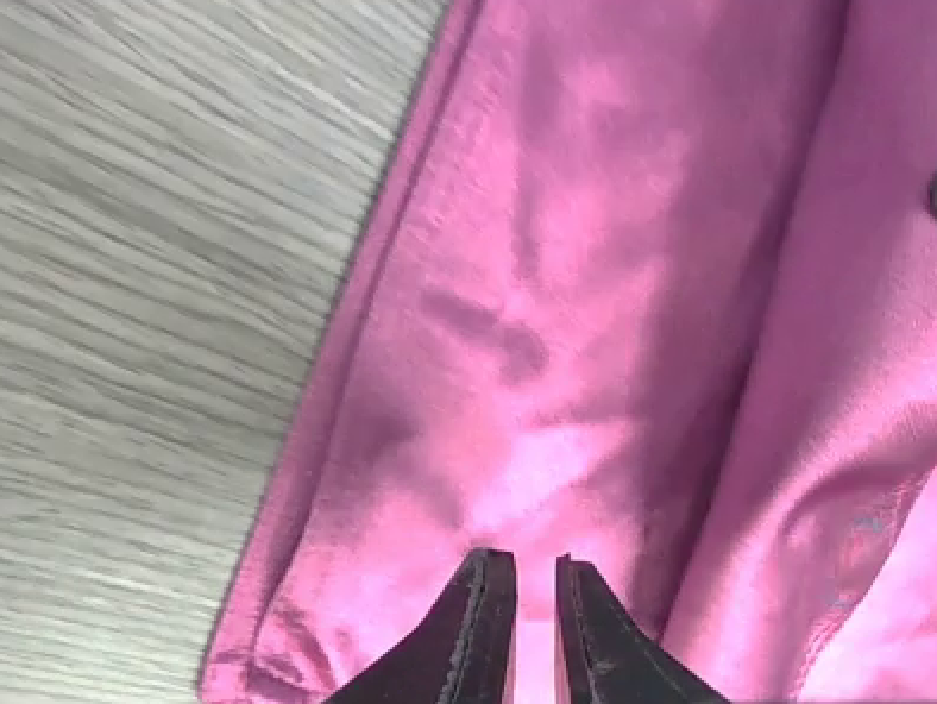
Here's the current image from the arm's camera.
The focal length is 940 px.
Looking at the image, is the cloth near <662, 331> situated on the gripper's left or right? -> Right.
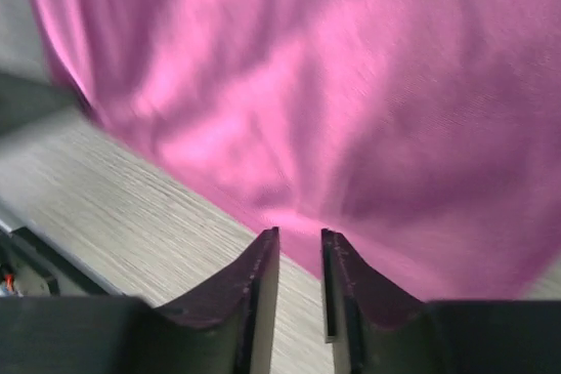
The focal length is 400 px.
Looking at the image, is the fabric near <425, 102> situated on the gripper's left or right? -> Right.
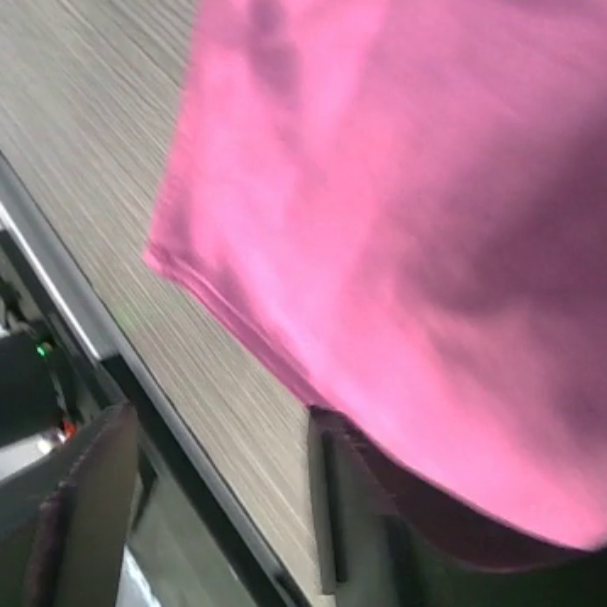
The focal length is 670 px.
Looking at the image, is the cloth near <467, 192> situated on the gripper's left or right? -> Right.
